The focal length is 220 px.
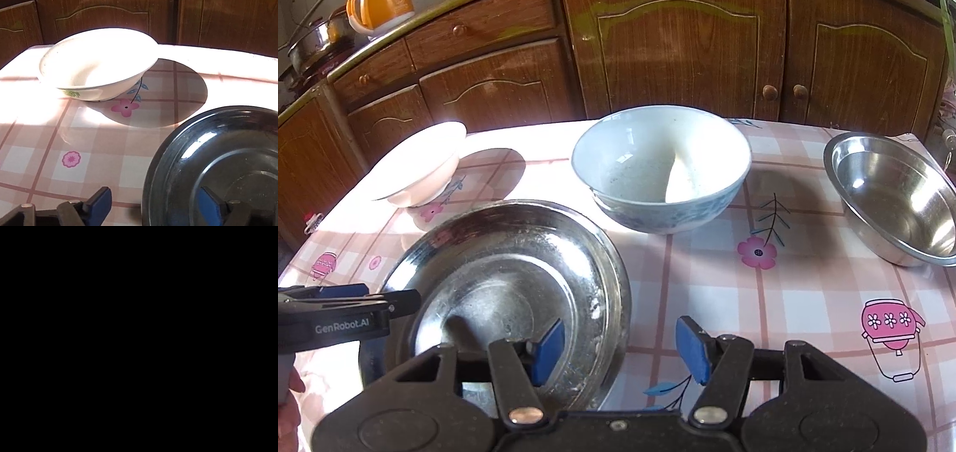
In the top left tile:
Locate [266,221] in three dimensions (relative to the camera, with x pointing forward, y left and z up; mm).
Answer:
(73, -54, -45)

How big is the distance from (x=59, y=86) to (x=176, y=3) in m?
0.41

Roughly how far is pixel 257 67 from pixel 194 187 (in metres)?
0.26

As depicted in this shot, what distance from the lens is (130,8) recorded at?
0.52 meters

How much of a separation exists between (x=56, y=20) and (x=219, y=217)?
624 mm

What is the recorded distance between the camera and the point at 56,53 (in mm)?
276

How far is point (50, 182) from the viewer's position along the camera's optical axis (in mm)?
186

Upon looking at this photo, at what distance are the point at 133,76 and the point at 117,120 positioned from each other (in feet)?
0.18

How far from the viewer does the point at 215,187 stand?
172 millimetres

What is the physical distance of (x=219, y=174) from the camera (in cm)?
18.0

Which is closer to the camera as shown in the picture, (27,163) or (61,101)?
(27,163)

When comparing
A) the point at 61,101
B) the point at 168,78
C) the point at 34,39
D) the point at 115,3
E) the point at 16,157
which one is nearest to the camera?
the point at 16,157

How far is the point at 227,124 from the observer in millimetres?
198

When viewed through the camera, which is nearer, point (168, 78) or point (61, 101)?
point (61, 101)

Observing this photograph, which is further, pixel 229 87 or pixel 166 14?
pixel 166 14

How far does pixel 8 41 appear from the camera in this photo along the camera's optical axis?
588 millimetres

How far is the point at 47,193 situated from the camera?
0.18 m

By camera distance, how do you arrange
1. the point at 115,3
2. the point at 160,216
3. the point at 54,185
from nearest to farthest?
the point at 160,216, the point at 54,185, the point at 115,3

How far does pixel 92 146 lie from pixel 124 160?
0.125 feet

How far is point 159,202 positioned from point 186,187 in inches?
1.23

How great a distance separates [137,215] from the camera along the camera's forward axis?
16.3cm

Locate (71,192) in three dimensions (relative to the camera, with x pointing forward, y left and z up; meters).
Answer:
(0.180, 0.061, -0.069)

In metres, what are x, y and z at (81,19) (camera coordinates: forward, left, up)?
(0.548, 0.158, 0.260)
